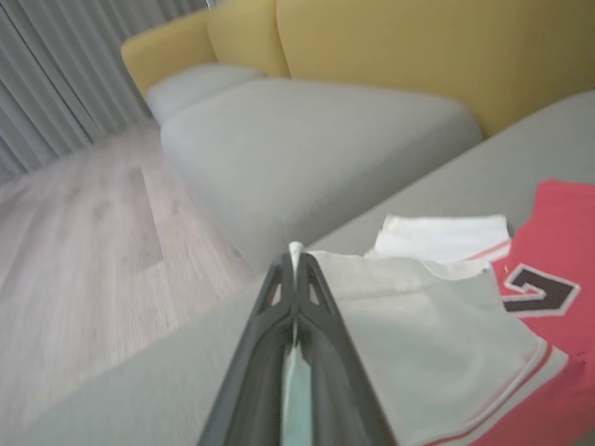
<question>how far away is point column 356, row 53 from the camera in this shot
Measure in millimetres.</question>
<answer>1038mm</answer>
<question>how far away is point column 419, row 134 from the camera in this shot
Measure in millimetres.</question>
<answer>658mm</answer>
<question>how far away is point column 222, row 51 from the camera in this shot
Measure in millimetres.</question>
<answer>2252mm</answer>
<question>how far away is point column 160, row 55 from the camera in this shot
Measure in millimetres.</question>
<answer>2386mm</answer>
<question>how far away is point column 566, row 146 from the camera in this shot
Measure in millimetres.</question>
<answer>434mm</answer>
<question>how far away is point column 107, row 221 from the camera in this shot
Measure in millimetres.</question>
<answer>1586mm</answer>
